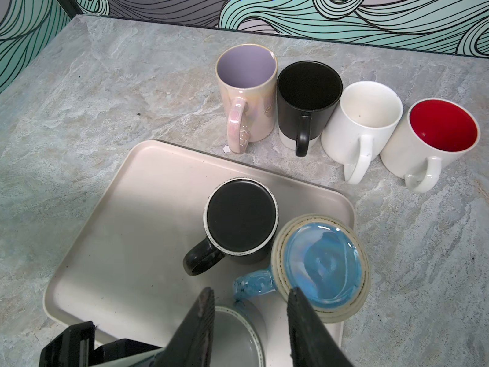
### Within 4 centimeters, is the end effector aimed at the blue glazed mug seen at column 322, row 270?
a: Yes b: No
b

### Tell me how much farther the gripper must advance to line up with the blue glazed mug seen at column 322, row 270.
a: 2.2 centimeters b: 6.4 centimeters c: 3.7 centimeters d: 10.9 centimeters
b

